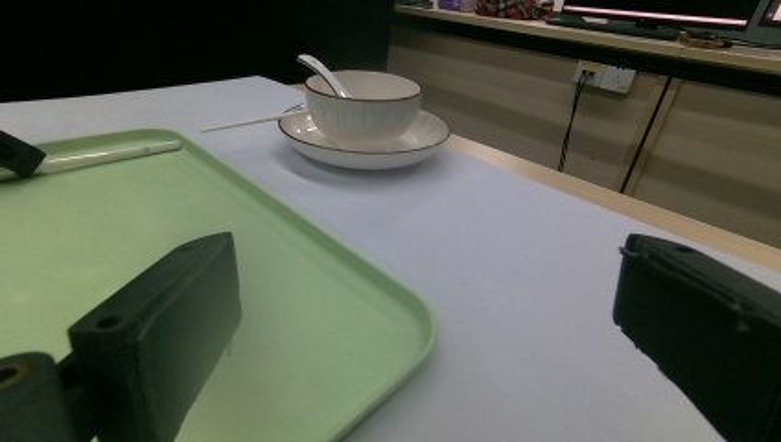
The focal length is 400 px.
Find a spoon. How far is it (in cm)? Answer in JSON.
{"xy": [308, 59], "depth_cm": 41.6}
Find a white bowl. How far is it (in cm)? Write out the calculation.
Location: (367, 118)
Opposite edges: (310, 109), (419, 109)
Size in pixels = 419 - 310 = 109 px
Physical size ≈ 10.2 cm
Distance from the camera = focal length * physical size / size in pixels = 400 * 10.2 / 109 = 37.4 cm
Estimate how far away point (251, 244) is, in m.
0.271
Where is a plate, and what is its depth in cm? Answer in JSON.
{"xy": [426, 133], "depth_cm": 42.8}
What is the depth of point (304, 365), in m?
0.193
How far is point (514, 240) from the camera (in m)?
0.308
